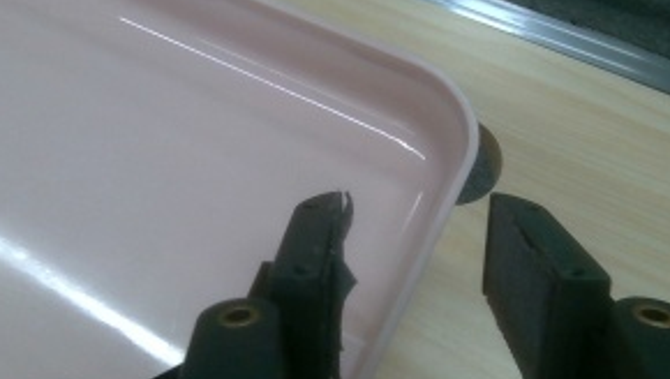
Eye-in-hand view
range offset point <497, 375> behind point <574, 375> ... 13.2 centimeters
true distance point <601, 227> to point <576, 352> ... 18.1 centimeters
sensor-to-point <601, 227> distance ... 22.7 centimeters
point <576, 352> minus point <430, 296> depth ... -14.7 centimeters
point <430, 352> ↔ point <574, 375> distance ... 14.3 centimeters
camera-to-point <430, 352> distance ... 20.8 centimeters
